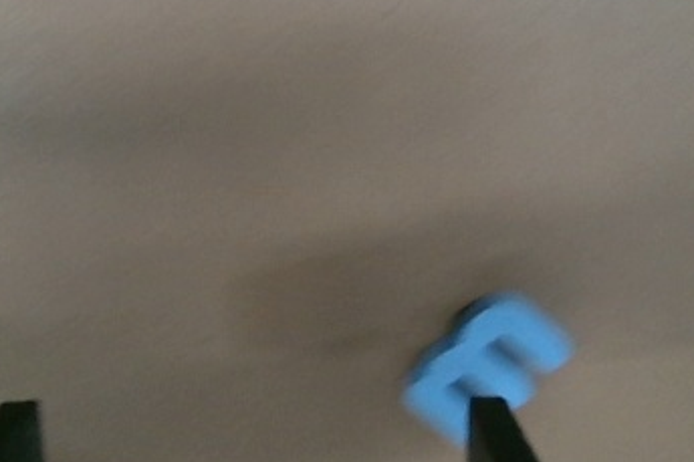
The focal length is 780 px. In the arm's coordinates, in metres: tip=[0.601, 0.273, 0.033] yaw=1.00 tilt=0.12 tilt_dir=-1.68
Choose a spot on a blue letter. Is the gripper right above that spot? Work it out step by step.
Blue letter: pixel (487, 360)
Going straight down, the gripper lands at: (277, 341)
Offset right in the image: about 0.053 m
Offset up in the image: about -0.001 m
Image right, in the arm's axes = (cos(yaw), sin(yaw)) = (cos(1.00), sin(1.00)) = (0.540, 0.841)
Image up, in the arm's axes = (-sin(yaw), cos(yaw)) = (-0.841, 0.540)
Move = offset right * image right + offset up * image up = 0.053 * (0.540, 0.841) + (-0.001) * (-0.841, 0.540) = (0.029, 0.044) m
Target = tip + move = (0.601, 0.273) + (0.029, 0.044) = (0.630, 0.317) m
Distance to move = sqrt(0.029^2 + 0.044^2) = 0.053 m
Lined up (within 0.02 m)? 0.053 >= 0.02, so no
